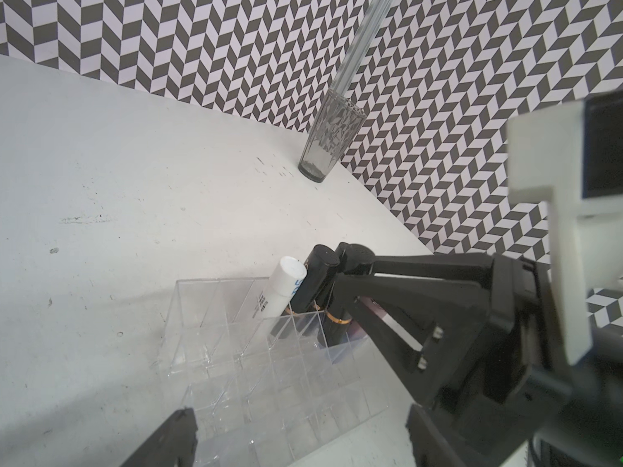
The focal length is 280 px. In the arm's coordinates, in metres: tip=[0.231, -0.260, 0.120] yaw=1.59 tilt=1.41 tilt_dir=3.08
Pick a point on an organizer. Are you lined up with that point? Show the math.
Organizer: at (262, 391)
Spot straight below the gripper: below the picture
Offset right in the picture ≈ 0.030 m
Offset up in the picture ≈ 0.067 m
Picture right, in the arm's axes = (cos(yaw), sin(yaw)) = (cos(1.59), sin(1.59)) = (-0.019, 1.000)
Picture up, in the arm's axes = (-sin(yaw), cos(yaw)) = (-1.000, -0.019)
Move = offset right × picture right + offset up × picture up = 0.030 × (-0.019, 1.000) + 0.067 × (-1.000, -0.019) = (-0.068, 0.029) m
Goal = tip + move = (0.231, -0.260) + (-0.068, 0.029) = (0.163, -0.231) m
Length of the move = √((-0.068)² + 0.029²) = 0.074 m
Lined up (within 0.02 m)? 0.074 ≥ 0.02, so no
